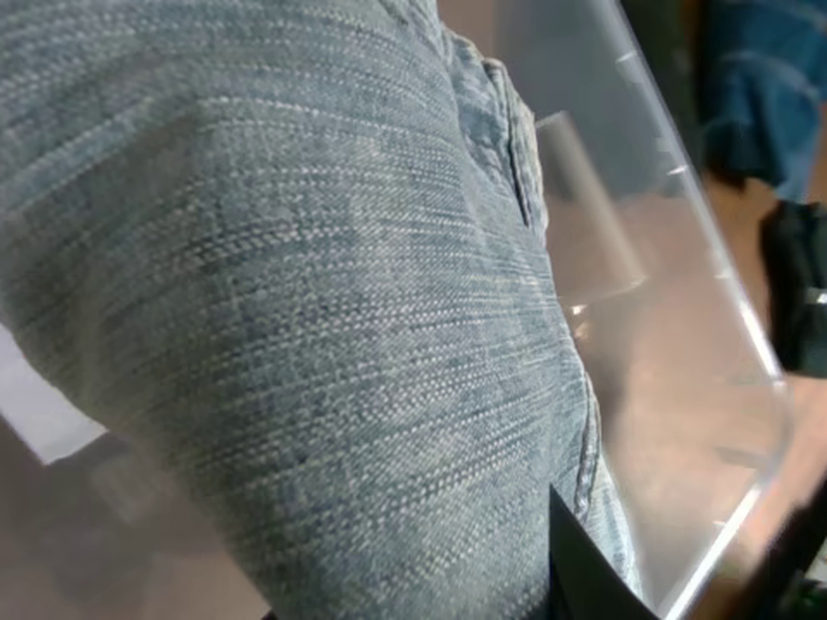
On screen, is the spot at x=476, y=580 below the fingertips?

yes

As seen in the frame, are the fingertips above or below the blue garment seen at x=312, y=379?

below

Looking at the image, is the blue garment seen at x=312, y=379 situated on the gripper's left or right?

left

